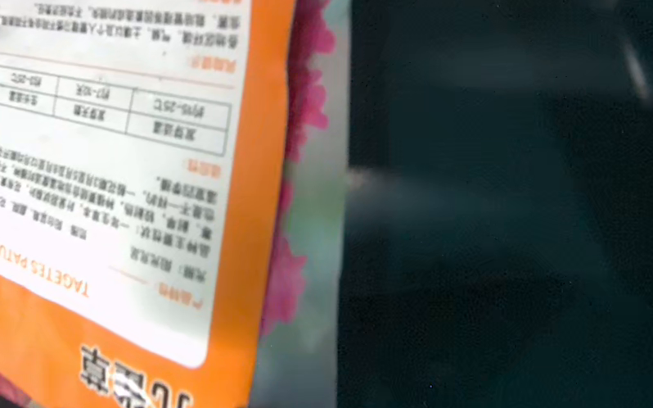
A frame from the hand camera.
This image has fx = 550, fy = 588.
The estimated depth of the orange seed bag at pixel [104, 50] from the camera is 9.4cm.
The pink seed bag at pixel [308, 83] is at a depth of 8.6cm.
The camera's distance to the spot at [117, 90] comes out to 9.5cm.
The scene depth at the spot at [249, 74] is 8.6cm.
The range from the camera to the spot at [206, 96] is 9.0cm.
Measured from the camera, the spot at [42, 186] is 10.5cm away.
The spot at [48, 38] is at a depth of 9.7cm.
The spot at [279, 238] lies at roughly 9.1cm from the camera.
